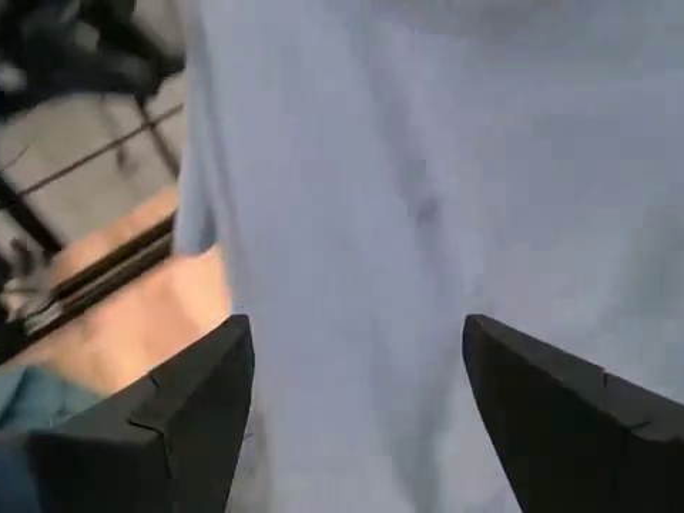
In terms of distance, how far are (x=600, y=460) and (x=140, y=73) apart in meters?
0.35

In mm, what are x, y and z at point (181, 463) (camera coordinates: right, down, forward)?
(-22, 28, 61)

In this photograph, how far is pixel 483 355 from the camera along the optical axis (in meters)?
0.10

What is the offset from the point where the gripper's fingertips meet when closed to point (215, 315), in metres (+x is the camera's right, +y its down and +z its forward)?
(-0.193, 0.069, 0.572)

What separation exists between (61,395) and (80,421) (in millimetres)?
664

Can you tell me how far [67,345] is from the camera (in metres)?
0.69

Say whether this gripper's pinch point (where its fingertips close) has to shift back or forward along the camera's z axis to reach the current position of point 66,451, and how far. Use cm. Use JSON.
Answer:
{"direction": "back", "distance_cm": 7.3}

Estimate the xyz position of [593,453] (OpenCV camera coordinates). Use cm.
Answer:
(3.5, 2.8, 6.6)

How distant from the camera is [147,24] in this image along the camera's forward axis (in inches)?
13.09

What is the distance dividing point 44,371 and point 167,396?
0.71m

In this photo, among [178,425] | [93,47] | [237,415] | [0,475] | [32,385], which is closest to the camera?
[0,475]

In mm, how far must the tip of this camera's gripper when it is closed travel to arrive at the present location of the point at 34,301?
781

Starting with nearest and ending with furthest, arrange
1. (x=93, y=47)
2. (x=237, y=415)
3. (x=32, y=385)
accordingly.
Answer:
1. (x=237, y=415)
2. (x=93, y=47)
3. (x=32, y=385)

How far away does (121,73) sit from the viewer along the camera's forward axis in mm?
313

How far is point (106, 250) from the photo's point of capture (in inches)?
32.24

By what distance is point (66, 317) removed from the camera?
718 millimetres

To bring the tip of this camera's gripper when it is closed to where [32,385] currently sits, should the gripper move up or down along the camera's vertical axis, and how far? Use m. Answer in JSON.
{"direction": "down", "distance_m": 0.160}

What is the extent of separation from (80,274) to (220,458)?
81.3 cm

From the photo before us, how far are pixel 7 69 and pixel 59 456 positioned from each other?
0.33 metres

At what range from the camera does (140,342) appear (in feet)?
2.20

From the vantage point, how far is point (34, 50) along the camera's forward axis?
279 mm

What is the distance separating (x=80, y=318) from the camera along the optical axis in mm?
720

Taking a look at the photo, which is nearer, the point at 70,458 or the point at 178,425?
the point at 70,458

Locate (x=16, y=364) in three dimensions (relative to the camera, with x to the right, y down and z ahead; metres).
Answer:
(-0.497, 0.164, 0.677)

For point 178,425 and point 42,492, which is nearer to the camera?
point 42,492

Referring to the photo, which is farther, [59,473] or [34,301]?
[34,301]

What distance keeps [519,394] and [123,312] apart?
2.422 feet
